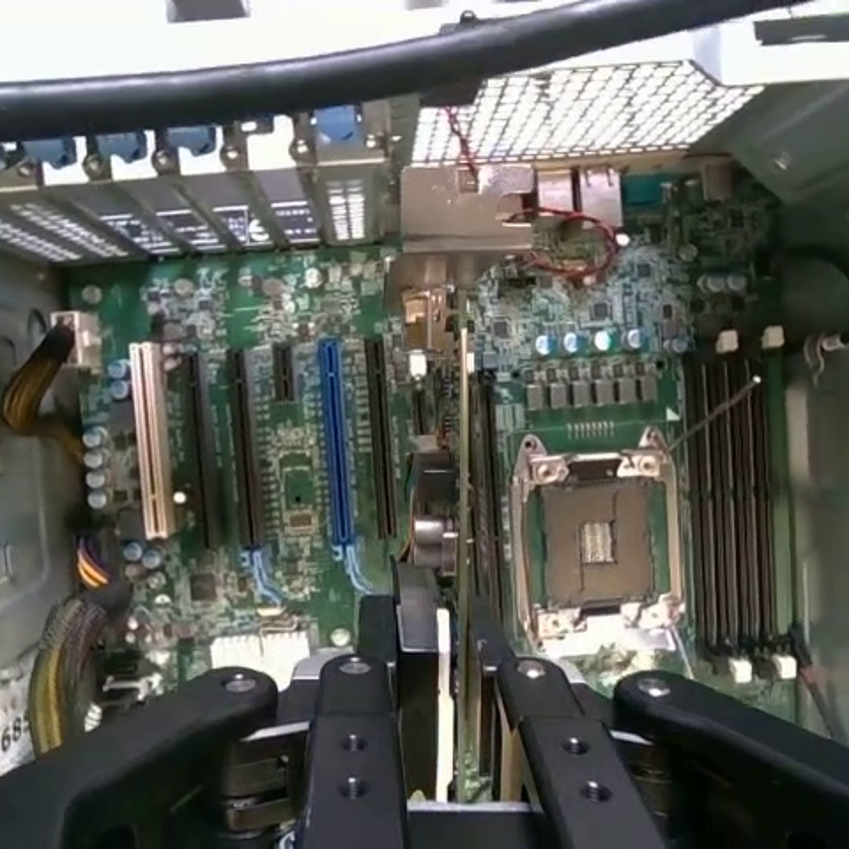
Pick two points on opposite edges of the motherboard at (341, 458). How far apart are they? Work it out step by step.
Physical size ≈ 32.1 cm
Endpoints: (84, 468), (784, 443)
Size in pixels = √((784 − 84)² + (468 − 443)²) = 700 px
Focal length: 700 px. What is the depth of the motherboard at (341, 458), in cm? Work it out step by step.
Depth = focal length × physical size ÷ size in pixels = 700 × 32.1 ÷ 700 = 32.1 cm
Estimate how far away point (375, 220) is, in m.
0.273
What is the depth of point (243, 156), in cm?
20.4
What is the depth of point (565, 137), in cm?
24.6
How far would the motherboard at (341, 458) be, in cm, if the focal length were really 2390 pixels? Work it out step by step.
Depth = focal length × physical size ÷ size in pixels = 2390 × 32.1 ÷ 700 = 109.6 cm
